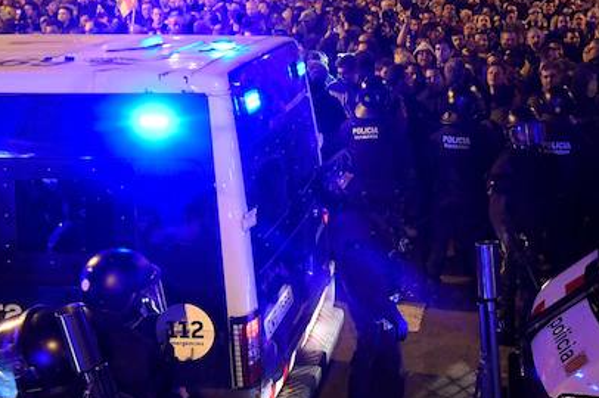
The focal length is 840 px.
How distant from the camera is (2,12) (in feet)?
50.0

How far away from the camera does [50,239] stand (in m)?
4.38

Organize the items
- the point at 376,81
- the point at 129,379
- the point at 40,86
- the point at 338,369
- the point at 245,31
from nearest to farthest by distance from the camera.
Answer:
the point at 129,379
the point at 40,86
the point at 338,369
the point at 376,81
the point at 245,31

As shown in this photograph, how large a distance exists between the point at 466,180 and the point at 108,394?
5623 millimetres

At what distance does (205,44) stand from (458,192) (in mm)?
3270

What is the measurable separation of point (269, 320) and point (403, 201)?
3637 mm

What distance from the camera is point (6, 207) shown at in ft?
14.4

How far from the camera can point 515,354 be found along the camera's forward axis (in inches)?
178

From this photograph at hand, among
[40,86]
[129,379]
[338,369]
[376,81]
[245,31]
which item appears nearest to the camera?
[129,379]

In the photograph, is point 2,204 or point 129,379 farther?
point 2,204

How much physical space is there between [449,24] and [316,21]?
87.2 inches

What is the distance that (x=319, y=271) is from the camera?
555 centimetres

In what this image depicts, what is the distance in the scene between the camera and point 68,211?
4.33 metres

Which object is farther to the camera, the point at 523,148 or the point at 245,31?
the point at 245,31

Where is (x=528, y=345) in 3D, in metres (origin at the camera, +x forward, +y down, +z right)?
(4.30, 0.76, 1.18)

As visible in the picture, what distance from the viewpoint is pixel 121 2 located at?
1212cm

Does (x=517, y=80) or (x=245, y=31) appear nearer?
(x=517, y=80)

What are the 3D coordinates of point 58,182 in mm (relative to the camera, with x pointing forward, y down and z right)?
(4305, -93, -1154)

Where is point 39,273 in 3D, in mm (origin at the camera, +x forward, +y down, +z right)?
(4410, 354, -1260)

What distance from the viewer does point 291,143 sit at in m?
4.98

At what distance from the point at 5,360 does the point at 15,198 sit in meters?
1.84

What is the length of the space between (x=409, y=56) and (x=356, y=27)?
4237 mm

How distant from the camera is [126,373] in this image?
362 cm
